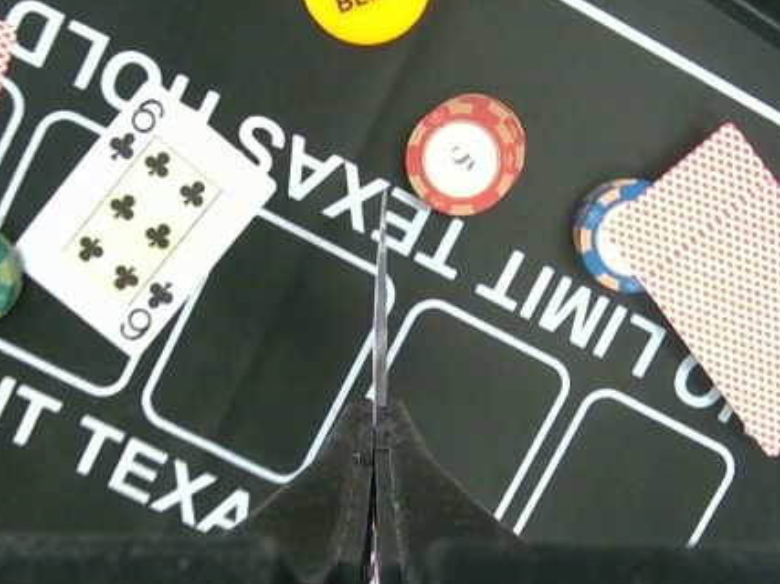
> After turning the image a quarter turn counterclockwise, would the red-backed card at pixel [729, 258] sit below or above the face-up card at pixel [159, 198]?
Above
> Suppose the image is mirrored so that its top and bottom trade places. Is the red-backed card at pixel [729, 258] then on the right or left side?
Right
